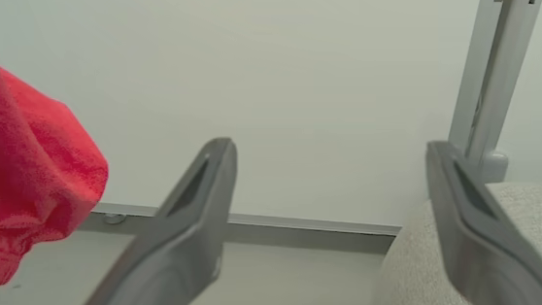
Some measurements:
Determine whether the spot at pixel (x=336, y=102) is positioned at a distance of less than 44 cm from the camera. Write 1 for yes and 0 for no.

0

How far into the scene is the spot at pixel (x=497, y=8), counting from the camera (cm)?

60.9

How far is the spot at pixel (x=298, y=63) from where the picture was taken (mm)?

682

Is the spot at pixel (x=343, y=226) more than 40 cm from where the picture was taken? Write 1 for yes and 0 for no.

1

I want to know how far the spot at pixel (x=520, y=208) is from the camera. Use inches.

15.3

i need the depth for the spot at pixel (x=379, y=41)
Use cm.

65.2

